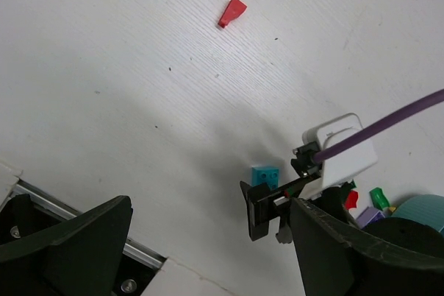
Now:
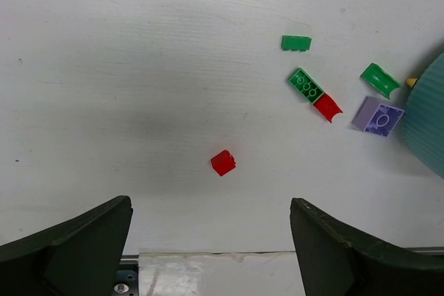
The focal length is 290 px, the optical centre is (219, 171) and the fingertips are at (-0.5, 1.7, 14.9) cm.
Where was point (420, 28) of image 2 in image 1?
[402, 180]
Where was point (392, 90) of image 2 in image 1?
[385, 207]
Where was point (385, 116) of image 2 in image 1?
[382, 218]
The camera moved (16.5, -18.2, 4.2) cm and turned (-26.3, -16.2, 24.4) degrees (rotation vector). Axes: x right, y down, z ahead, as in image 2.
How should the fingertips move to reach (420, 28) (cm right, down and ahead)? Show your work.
Same point in image 1: (402, 180)
Lens distortion: small
Without the rotation = (402, 180) rotated by (26.3, 16.2, -24.4) degrees = (547, -127)
Disparity in y = -127 - 28 = -155 px
Pixels from centre = -127 - 171 = -298 px
Depth = (focal length * move down - pixels from centre * move ahead) / disparity = (290 * (-18.2) - (-298) * 4.2) / (-155) = (-5278 - (-1251.6)) / (-155) = -4026.4 / (-155) = 26.0 cm
Right of the camera: about 18.3 cm
Down from the camera: about -13.0 cm
Offset = (right, down, depth) - fingertips = (18.3, -13.0, 26.0) - (-0.5, 1.7, 14.9) = (18.8, -14.7, 11.1) cm
Between the fingers? no
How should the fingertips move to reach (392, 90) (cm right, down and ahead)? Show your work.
Same point in image 1: (385, 207)
Lens distortion: small
Without the rotation = (385, 207) rotated by (26.3, 16.2, -24.4) degrees = (518, -64)
Disparity in y = -64 - 90 = -154 px
Pixels from centre = -64 - 171 = -235 px
Depth = (focal length * move down - pixels from centre * move ahead) / disparity = (290 * (-18.2) - (-235) * 4.2) / (-154) = (-5278 - (-987)) / (-154) = -4291 / (-154) = 27.9 cm
Right of the camera: about 16.9 cm
Down from the camera: about -7.9 cm
Offset = (right, down, depth) - fingertips = (16.9, -7.9, 27.9) - (-0.5, 1.7, 14.9) = (17.4, -9.6, 13.0) cm
Between the fingers? no
